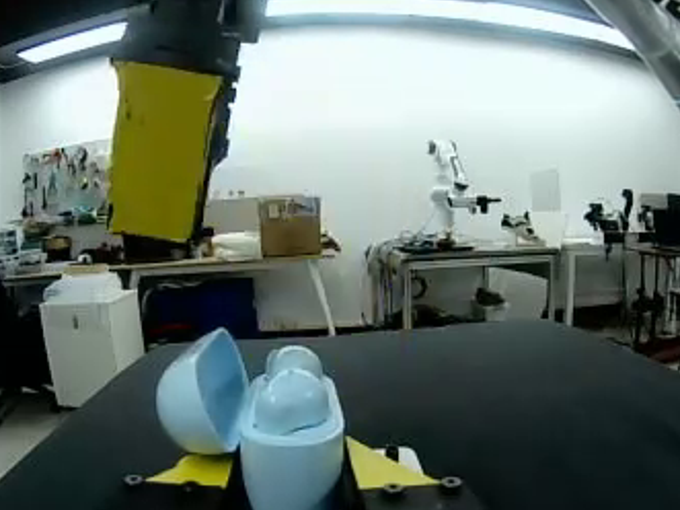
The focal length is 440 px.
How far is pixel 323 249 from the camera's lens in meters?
2.624

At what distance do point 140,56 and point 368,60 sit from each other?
3.343 meters

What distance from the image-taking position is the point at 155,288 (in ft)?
8.921

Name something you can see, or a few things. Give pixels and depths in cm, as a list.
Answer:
- earbud case [290,451]: 8.0 cm

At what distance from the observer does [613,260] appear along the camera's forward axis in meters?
3.155

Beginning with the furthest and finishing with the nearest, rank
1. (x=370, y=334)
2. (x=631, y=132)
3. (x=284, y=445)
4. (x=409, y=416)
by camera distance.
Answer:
(x=631, y=132)
(x=370, y=334)
(x=409, y=416)
(x=284, y=445)

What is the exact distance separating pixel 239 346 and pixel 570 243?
2644mm

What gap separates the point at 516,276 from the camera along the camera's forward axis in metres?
3.030

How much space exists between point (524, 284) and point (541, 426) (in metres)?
2.859

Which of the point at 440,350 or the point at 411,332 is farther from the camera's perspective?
the point at 411,332

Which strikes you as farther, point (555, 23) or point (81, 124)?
point (81, 124)

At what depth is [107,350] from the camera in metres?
1.923

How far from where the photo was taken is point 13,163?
9.675ft

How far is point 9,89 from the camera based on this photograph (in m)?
2.917

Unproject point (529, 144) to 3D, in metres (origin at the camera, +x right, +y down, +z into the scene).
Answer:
(1.505, -0.877, 3.137)

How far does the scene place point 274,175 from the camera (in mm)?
3065

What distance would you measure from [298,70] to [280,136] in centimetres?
54.4

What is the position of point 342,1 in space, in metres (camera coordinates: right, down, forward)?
(0.050, -1.727, 2.592)
